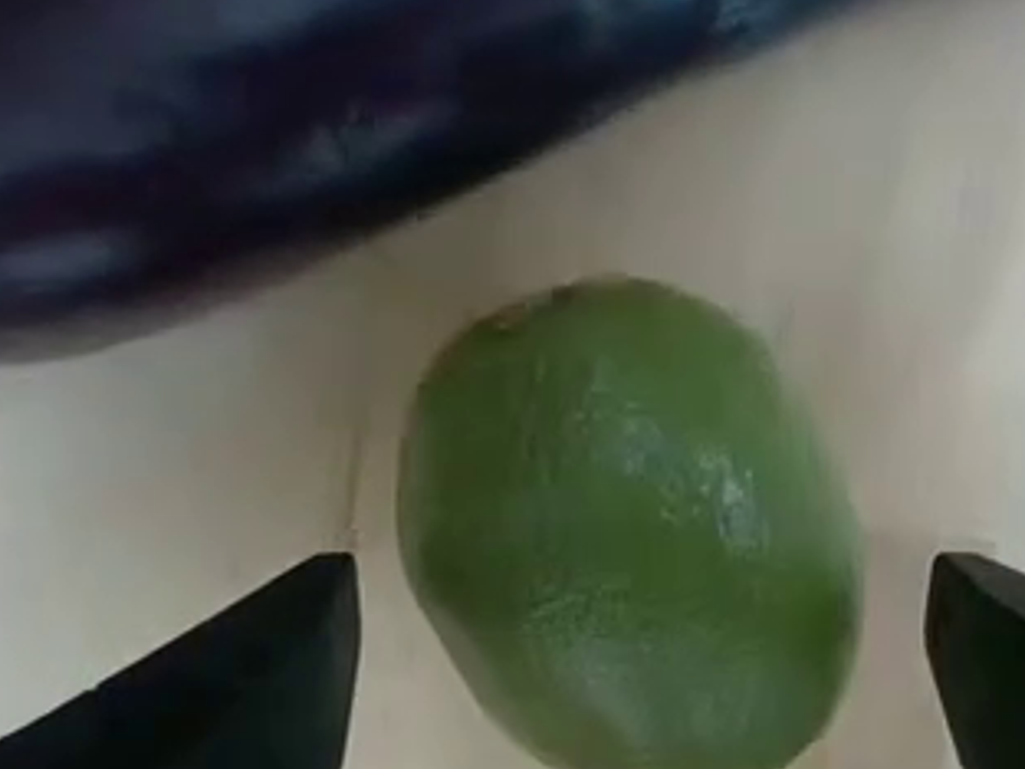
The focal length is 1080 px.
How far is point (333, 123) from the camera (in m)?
0.096
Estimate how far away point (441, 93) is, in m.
0.098
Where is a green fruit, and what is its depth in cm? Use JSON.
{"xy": [632, 540], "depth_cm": 10.0}
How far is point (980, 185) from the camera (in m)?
0.139
